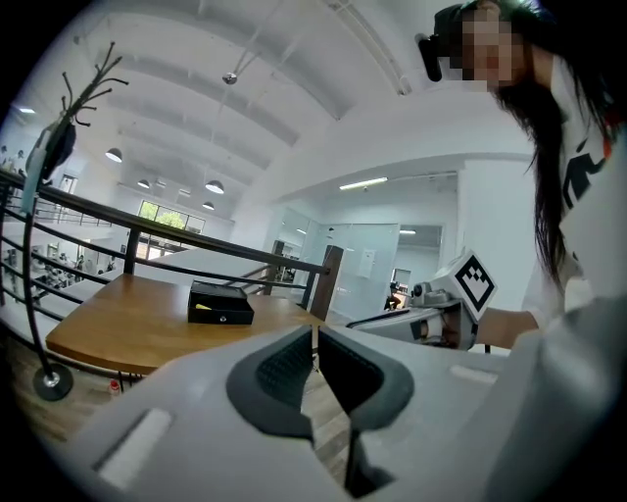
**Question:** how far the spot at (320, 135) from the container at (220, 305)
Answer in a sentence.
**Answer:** The spot at (320, 135) and the container at (220, 305) sit about 301 cm from each other.

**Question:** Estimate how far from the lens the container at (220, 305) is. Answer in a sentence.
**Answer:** Relative to the camera, the container at (220, 305) sits at a depth of 55 cm.

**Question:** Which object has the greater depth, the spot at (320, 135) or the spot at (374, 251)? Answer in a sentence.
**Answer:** Of the spot at (320, 135) and the spot at (374, 251), the one with the larger depth is the spot at (374, 251).

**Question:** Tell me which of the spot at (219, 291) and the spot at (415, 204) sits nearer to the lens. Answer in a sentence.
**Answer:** When the spot at (219, 291) and the spot at (415, 204) are compared by distance to the camera, the closer is the spot at (219, 291).

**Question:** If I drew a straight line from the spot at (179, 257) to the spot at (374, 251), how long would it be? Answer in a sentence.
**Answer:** The estimated distance from the spot at (374, 251) to the spot at (179, 257) is 363 cm.

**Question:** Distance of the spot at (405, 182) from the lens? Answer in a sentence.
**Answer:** The range from the camera to the spot at (405, 182) is 288 cm.

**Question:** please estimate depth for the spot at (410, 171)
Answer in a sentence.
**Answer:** From the viewpoint of this photo, the spot at (410, 171) is 125 cm away.

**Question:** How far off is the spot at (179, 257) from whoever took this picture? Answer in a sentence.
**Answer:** In camera coordinates, the spot at (179, 257) has a depth of 170 cm.

